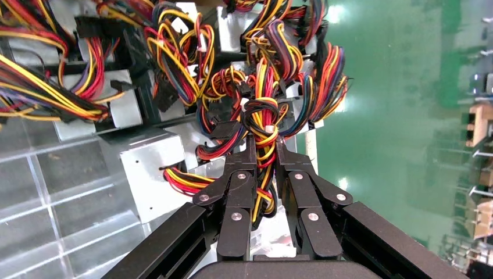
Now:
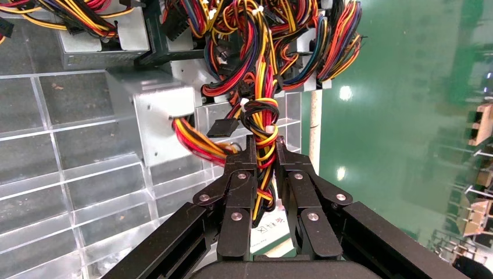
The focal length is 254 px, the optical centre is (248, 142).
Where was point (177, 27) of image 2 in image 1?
[168, 100]
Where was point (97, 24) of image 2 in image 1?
[90, 110]
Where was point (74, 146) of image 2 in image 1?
[72, 212]
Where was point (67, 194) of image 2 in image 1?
[67, 262]
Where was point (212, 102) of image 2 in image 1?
[208, 162]
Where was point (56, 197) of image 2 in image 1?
[55, 266]
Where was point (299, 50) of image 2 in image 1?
[289, 97]
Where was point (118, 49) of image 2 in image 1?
[112, 126]
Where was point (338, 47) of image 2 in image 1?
[326, 90]
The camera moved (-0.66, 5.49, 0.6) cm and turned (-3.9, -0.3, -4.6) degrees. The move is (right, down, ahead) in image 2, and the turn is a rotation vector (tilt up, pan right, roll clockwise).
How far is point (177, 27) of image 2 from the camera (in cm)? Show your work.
Match in image 1: (168, 100)
Lens distortion: small
Corrected for the turn = (168, 100) rotated by (3.9, 0.3, 4.6) degrees = (173, 76)
Disparity in y = 76 − 27 = 49 px
Pixels from centre = 76 − 142 = -66 px
Depth = (focal length × move down − pixels from centre × move ahead) / disparity = (254 × 5.49 − (-66) × 0.6) / 49 = (1394.46 − (-39.6)) / 49 = 1434.06 / 49 = 29.3 cm
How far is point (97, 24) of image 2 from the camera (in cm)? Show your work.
Match in image 1: (90, 110)
Lens distortion: small
Corrected for the turn = (90, 110) rotated by (3.9, 0.3, 4.6) degrees = (94, 80)
Disparity in y = 80 − 24 = 56 px
Pixels from centre = 80 − 142 = -62 px
Depth = (focal length × move down − pixels from centre × move ahead) / disparity = (254 × 5.49 − (-62) × 0.6) / 56 = (1394.46 − (-37.2)) / 56 = 1431.66 / 56 = 25.6 cm
